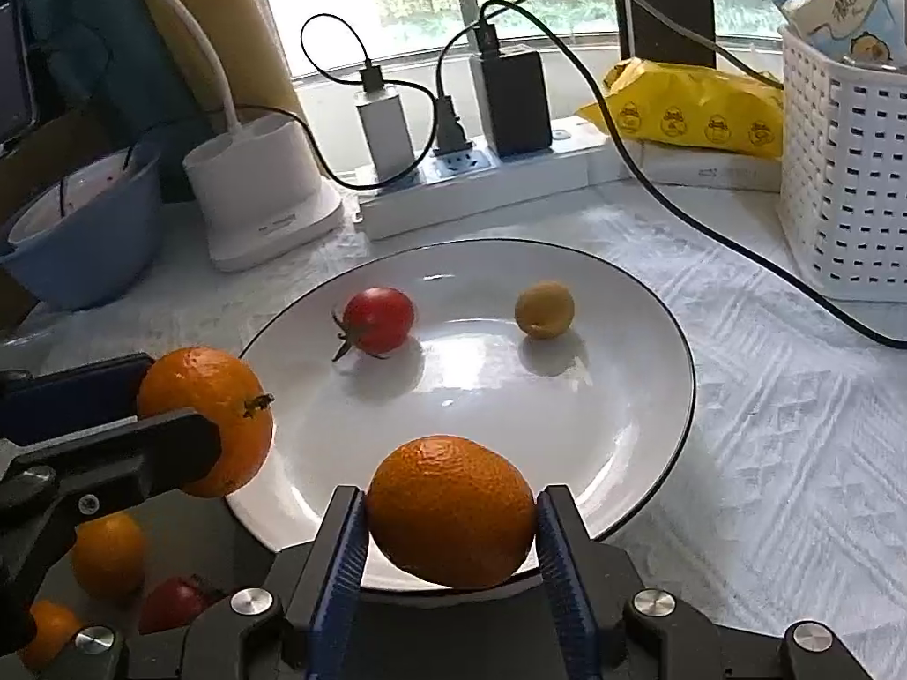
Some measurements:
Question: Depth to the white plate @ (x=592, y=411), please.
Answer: 0.195 m

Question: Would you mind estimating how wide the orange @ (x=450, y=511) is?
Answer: 0.036 m

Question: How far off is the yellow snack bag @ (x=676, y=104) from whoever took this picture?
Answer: 0.287 m

